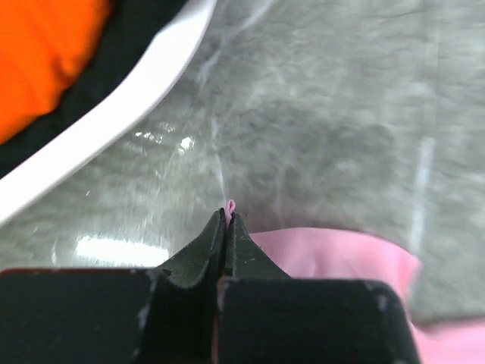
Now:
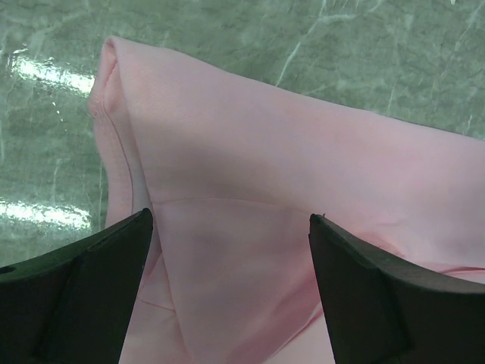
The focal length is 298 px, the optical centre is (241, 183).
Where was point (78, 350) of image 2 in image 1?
on the gripper
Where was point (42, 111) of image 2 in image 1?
out of view
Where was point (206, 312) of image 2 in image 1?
out of view
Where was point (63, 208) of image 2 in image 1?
out of view
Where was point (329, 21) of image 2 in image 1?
out of view
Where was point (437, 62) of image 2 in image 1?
out of view
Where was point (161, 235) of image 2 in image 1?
out of view
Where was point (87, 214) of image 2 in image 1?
out of view
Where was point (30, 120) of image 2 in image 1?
out of view
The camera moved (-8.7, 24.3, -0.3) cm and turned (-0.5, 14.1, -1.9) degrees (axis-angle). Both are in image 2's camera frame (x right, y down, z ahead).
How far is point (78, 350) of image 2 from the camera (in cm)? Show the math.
In image 1: it moves with the camera, so can't triangulate
Estimated depth ≈ 8.5 cm
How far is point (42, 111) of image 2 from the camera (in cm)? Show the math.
In image 1: out of view, so can't triangulate
Estimated depth ≈ 15.3 cm
